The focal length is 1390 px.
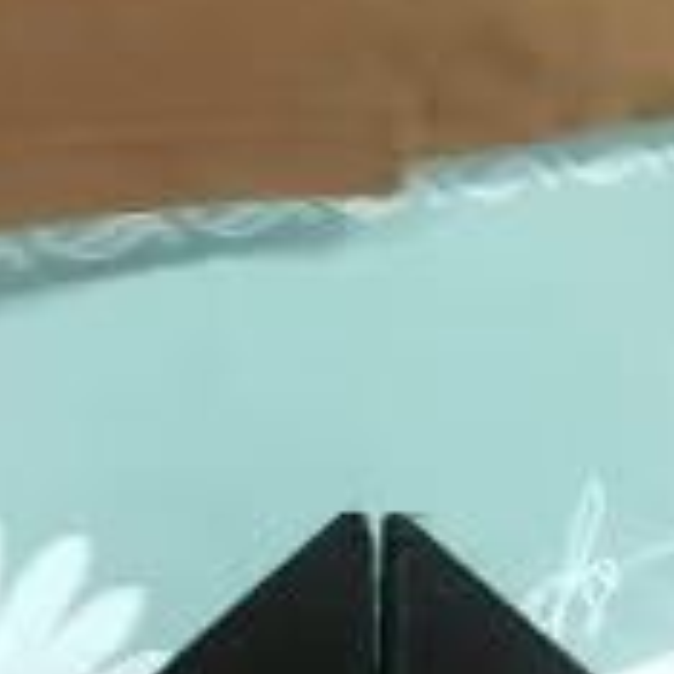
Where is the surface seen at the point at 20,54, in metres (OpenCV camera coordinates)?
(-0.069, -0.061, 0.304)

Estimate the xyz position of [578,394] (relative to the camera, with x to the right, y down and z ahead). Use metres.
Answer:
(0.067, 0.016, 0.380)

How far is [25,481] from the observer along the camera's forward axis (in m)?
0.315

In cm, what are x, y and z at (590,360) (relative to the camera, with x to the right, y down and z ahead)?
(7.0, 0.6, 38.0)

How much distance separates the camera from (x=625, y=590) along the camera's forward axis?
395mm

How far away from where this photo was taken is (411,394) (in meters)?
0.357

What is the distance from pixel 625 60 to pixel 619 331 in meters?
0.074

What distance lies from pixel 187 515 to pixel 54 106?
100 mm

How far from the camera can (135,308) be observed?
0.322 m

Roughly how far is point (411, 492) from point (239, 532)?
0.159ft

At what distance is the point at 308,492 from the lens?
346 millimetres

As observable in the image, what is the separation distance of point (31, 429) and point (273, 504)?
2.50 inches

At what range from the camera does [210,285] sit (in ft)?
1.081

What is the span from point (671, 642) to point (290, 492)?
0.135 meters

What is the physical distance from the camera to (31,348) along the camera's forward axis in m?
0.313

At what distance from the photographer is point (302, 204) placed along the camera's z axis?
33.7 cm

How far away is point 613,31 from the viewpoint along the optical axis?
371mm

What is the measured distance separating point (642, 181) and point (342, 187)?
92mm
